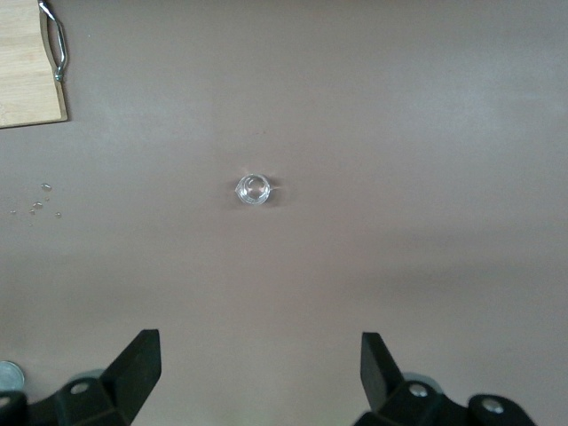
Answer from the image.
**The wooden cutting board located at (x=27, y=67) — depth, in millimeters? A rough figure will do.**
The wooden cutting board located at (x=27, y=67) sits about 531 mm away.

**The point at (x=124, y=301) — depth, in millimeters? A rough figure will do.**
The point at (x=124, y=301) sits about 609 mm away.

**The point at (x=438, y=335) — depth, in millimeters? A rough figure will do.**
The point at (x=438, y=335) sits about 618 mm away.

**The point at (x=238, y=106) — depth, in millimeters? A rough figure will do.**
The point at (x=238, y=106) sits about 555 mm away.

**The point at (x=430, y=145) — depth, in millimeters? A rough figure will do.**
The point at (x=430, y=145) sits about 564 mm away.

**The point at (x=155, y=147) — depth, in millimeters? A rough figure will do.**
The point at (x=155, y=147) sits about 566 mm away.

